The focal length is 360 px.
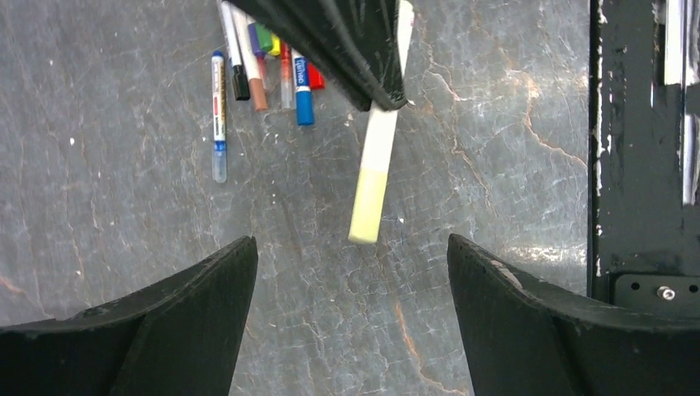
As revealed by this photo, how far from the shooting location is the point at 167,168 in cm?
39.3

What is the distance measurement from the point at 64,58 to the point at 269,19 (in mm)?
444

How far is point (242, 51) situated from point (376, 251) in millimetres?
235

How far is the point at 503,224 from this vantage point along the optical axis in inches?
12.57

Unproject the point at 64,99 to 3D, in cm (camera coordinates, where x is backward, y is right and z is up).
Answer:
(-42.0, -34.6, 11.9)

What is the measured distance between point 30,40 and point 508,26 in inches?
21.29

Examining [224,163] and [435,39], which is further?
[224,163]

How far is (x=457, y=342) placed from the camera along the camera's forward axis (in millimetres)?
332

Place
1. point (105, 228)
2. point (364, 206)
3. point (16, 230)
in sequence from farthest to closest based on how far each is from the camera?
1. point (16, 230)
2. point (105, 228)
3. point (364, 206)

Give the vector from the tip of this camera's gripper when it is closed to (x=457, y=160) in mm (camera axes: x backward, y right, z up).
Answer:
(-176, 95, 54)

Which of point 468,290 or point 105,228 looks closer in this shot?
point 468,290

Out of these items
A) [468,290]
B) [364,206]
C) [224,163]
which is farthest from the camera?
[224,163]

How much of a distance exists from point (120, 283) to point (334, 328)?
0.855 ft

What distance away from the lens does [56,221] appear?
1.410 ft

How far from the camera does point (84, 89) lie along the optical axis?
414 mm

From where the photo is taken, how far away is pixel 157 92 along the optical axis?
39.2cm

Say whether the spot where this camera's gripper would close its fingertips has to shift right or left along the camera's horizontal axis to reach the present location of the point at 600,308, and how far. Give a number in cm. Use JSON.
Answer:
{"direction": "right", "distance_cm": 5.6}

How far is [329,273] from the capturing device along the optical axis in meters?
0.357

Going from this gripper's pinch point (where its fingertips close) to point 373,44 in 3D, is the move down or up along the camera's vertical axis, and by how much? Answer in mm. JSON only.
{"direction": "up", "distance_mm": 79}

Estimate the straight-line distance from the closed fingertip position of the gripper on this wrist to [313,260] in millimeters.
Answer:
219

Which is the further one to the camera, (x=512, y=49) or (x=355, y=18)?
(x=512, y=49)

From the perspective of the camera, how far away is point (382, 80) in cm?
14.6

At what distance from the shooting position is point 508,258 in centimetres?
31.9

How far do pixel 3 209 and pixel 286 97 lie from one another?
15.95 inches

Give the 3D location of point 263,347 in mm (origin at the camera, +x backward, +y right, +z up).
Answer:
(-376, -97, -157)

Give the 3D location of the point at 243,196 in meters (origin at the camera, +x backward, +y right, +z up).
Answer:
(-0.374, -0.117, 0.002)

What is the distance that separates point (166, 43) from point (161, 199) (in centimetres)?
17.1
